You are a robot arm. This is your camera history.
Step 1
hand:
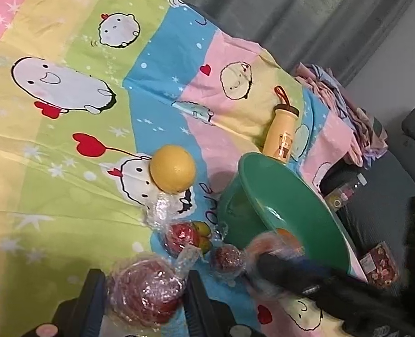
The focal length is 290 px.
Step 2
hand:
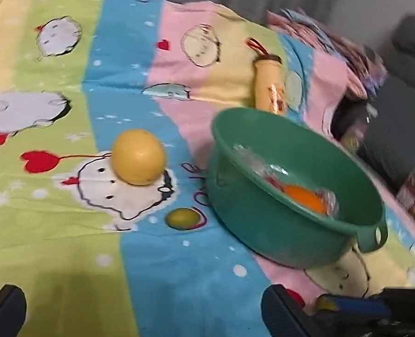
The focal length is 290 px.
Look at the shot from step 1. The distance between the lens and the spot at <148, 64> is 529 mm.
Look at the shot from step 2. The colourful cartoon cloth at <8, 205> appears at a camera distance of 186 mm.
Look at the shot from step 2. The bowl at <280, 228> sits 215 mm from the camera.
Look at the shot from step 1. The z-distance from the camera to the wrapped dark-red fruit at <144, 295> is 97 mm.
